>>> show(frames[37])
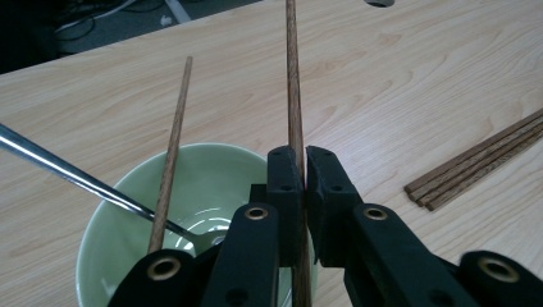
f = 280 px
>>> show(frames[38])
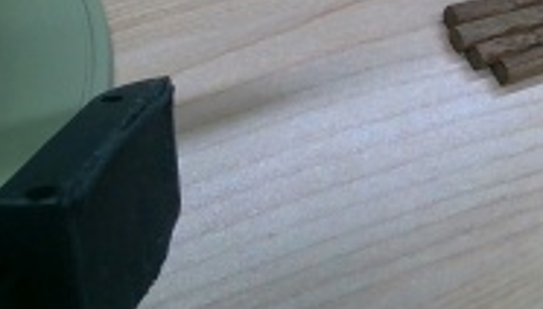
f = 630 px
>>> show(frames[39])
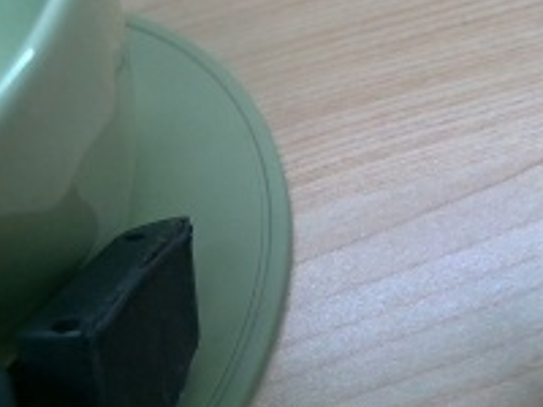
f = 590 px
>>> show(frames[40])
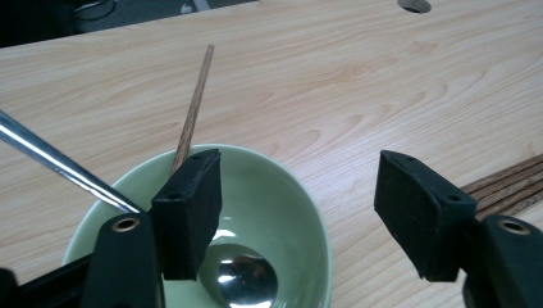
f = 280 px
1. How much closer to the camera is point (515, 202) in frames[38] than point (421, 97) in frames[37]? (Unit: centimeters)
15.3 cm
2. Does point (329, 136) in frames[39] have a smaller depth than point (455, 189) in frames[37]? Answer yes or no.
yes
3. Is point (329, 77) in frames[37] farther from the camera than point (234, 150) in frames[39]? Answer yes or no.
yes
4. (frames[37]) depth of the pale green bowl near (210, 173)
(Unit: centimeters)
roughly 19.4 cm
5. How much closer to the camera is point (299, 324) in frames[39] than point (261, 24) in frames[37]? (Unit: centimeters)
27.0 cm
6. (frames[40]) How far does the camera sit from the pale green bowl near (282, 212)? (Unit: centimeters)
roughly 16.8 cm
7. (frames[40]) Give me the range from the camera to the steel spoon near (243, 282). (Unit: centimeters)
roughly 15.1 cm
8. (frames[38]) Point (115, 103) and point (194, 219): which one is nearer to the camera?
point (115, 103)
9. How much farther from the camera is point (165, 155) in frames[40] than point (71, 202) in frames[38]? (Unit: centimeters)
8.7 cm
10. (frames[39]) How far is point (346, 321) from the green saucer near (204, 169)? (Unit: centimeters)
roughly 4.8 cm
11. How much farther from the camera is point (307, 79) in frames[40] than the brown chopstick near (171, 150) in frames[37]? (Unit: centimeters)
12.5 cm
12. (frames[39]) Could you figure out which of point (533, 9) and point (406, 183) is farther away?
point (533, 9)
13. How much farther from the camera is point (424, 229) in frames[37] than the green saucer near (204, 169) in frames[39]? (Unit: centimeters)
8.6 cm
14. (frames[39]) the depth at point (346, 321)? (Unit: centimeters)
roughly 11.6 cm
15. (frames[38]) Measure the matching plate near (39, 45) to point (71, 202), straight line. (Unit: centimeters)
roughly 10.7 cm
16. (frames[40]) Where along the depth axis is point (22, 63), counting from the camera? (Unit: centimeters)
roughly 29.1 cm
